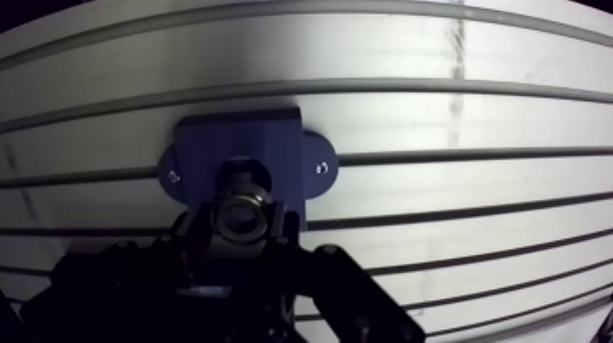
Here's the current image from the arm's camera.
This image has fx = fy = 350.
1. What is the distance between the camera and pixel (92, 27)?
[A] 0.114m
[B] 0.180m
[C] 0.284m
[B]
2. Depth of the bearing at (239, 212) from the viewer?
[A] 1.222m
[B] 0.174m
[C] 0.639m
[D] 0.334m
[B]
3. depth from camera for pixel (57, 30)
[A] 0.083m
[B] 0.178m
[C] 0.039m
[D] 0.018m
[B]
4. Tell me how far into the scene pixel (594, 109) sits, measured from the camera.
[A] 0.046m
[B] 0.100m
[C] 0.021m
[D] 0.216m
[D]
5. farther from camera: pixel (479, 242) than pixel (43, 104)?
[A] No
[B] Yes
[B]
